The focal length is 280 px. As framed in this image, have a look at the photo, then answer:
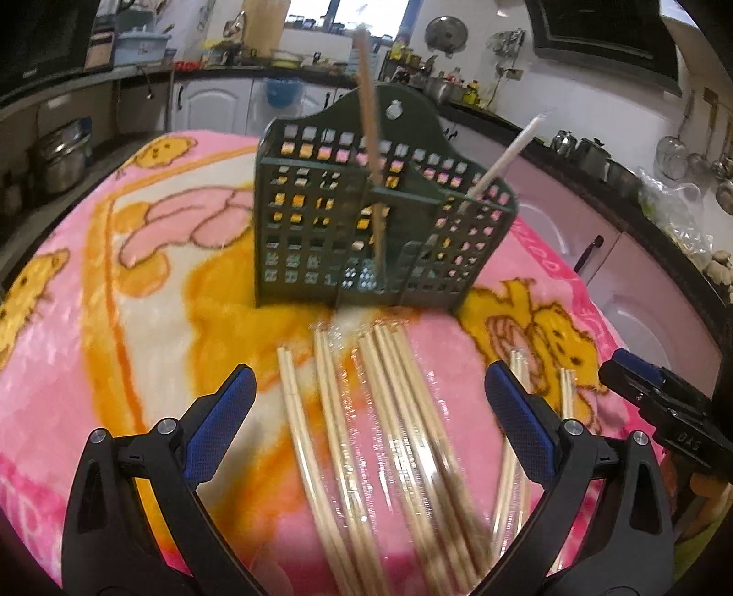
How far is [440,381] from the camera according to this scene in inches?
7.42

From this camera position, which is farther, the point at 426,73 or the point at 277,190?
the point at 426,73

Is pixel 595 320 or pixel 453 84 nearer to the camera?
pixel 595 320

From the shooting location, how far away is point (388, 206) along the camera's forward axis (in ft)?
0.55

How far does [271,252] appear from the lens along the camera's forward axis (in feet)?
0.57

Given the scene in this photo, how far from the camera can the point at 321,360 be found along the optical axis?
17.5cm

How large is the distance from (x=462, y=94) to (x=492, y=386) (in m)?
1.63

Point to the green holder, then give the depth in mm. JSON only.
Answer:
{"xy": [366, 220], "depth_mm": 183}

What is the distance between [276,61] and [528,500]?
1.89 meters

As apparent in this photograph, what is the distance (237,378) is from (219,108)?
4.852 ft

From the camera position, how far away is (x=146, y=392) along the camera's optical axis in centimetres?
12.2

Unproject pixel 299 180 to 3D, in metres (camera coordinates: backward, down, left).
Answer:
(-0.146, -0.062, 0.037)

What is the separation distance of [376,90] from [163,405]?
0.834 ft

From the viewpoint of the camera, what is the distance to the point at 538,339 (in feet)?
0.83

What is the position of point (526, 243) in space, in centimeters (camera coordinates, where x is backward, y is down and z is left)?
(-44.9, -8.7, -29.1)

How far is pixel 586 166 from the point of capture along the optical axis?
28.78 inches

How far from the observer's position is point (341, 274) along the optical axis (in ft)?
0.64

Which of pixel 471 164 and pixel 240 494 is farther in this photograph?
pixel 471 164
